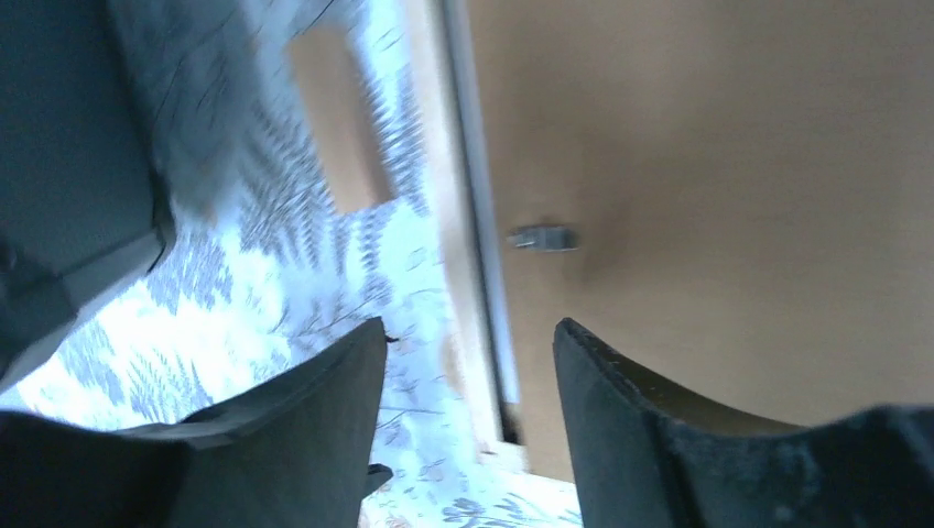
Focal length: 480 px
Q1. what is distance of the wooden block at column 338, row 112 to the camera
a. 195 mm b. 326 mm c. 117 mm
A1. a. 195 mm

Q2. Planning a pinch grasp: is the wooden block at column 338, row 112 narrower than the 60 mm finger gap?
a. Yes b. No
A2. a. Yes

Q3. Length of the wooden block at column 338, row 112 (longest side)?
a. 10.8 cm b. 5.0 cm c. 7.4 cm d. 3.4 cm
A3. c. 7.4 cm

